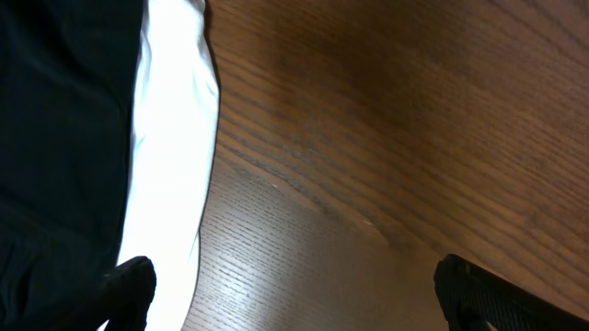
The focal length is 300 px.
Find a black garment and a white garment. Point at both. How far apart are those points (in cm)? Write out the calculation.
Black garment: at (68, 38), depth: about 20.3 cm
White garment: at (177, 91), depth: about 21.9 cm
Difference in the image plane: about 7.7 cm
Depth difference = 21.9 - 20.3 = 1.6 cm
Straight-line distance = sqrt(difference in the image plane^2 + depth difference^2) = sqrt(7.7^2 + 1.6^2) = 7.9 cm
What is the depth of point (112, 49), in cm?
20.8
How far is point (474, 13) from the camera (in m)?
0.223
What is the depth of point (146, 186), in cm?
22.7
